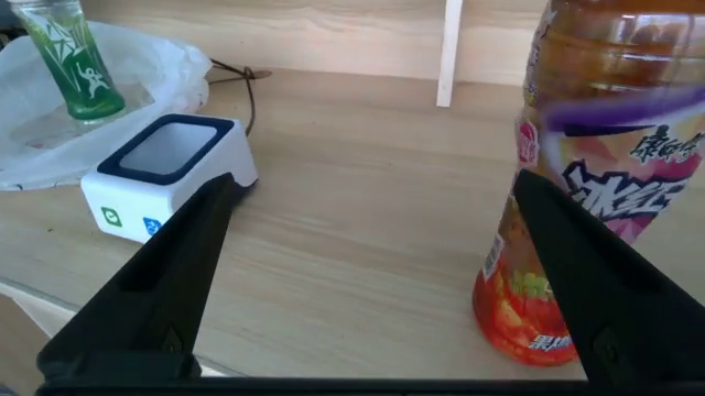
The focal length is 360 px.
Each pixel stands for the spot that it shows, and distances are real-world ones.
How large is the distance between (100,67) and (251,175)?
29.8cm

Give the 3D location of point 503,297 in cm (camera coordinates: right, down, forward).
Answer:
(8.0, 4.9, 18.7)

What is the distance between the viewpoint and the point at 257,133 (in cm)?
45.4

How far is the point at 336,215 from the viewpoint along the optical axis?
12.63 inches

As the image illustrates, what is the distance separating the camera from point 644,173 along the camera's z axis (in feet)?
0.374

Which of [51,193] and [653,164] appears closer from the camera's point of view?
[653,164]

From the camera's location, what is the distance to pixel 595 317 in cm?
8.3

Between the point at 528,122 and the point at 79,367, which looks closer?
the point at 79,367

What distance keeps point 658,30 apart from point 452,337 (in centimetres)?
18.3

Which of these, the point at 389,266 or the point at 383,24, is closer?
the point at 389,266

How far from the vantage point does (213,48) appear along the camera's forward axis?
2.239 ft

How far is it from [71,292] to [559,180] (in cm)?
32.6

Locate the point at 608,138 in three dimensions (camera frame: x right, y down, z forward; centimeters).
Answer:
(7.9, -2.0, 11.0)

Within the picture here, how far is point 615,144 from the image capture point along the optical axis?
4.35 inches

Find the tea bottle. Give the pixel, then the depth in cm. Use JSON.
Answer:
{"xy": [595, 164], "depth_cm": 11.7}

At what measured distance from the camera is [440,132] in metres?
0.420

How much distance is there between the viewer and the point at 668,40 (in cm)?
9.4

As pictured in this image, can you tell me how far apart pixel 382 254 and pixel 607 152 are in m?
0.186
